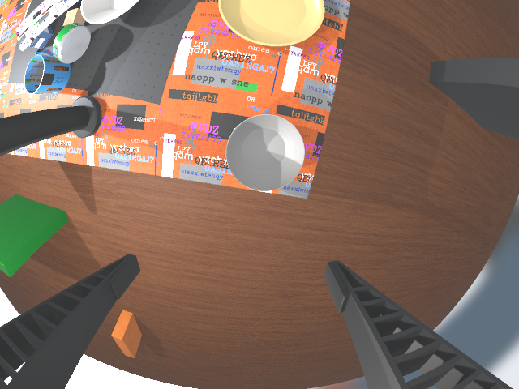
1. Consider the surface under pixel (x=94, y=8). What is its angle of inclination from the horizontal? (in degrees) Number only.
43
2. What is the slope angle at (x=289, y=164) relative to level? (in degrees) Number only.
50
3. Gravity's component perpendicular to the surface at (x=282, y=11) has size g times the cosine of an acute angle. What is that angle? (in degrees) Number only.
0
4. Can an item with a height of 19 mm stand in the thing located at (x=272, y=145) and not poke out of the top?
yep
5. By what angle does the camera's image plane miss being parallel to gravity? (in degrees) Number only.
67
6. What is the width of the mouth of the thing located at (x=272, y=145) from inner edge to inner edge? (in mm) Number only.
130
